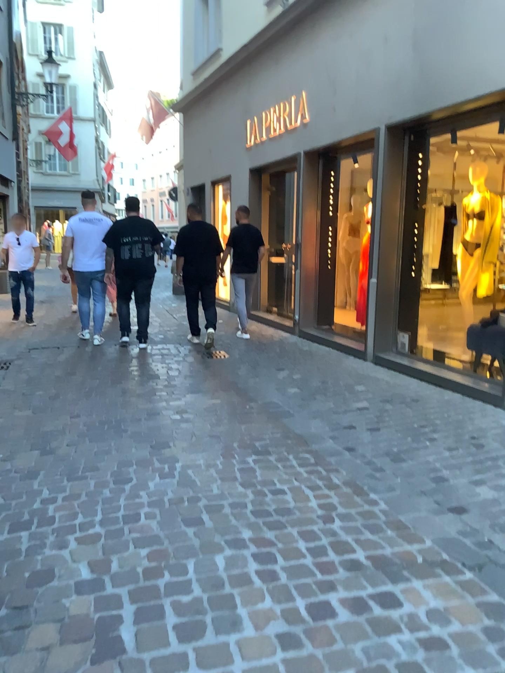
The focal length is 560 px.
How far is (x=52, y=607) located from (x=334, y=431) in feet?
7.55

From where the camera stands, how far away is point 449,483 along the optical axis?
2.99 meters

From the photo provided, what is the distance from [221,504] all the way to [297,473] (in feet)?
1.90

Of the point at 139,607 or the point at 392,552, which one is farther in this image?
the point at 392,552

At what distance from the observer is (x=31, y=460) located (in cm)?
323

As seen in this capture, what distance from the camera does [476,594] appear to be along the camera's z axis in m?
2.06

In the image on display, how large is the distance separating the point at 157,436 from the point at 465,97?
11.4ft

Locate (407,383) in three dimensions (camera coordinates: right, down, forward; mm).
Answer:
(1301, 456, 4664)

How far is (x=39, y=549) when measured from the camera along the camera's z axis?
2.28 m

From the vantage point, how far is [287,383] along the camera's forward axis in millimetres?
4898

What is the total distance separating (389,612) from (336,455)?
1494 mm

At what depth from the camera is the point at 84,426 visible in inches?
150

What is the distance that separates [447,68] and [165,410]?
138 inches

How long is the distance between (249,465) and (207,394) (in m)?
1.44

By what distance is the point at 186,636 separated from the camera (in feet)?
5.87

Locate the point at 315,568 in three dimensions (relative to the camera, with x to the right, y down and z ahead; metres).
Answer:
(0.25, 0.93, 2.18)

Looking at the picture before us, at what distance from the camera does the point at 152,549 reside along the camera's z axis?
2.27m

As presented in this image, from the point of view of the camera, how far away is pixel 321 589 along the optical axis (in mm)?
2047

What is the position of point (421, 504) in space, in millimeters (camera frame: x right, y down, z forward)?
(839, 870, 2773)
